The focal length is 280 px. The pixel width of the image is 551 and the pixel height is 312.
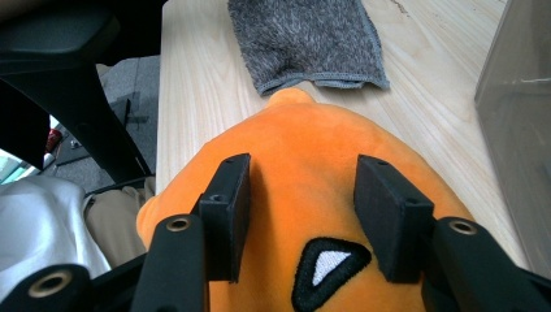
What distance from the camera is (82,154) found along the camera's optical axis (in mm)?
1212

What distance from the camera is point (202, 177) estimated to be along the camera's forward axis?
0.364 feet

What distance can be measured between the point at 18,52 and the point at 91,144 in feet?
0.598

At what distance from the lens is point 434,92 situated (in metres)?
0.220

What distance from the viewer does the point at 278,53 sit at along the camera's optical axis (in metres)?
0.248

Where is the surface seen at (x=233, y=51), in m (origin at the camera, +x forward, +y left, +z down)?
(0.301, 0.045, -0.112)

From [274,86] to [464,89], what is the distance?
0.150m

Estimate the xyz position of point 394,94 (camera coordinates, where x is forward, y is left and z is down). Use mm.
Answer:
(227, -96, -50)

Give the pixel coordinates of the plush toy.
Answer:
[306, 148]

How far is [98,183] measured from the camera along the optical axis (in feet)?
3.670

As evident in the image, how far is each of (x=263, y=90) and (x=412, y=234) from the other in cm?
19.4

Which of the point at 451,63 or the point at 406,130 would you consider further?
the point at 451,63

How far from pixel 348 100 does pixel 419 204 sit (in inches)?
6.90

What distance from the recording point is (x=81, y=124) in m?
0.392

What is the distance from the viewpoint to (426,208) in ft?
0.222

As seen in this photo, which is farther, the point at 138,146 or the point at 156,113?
the point at 156,113

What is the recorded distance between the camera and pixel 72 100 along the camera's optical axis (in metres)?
0.357

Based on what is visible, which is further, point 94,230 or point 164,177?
point 94,230
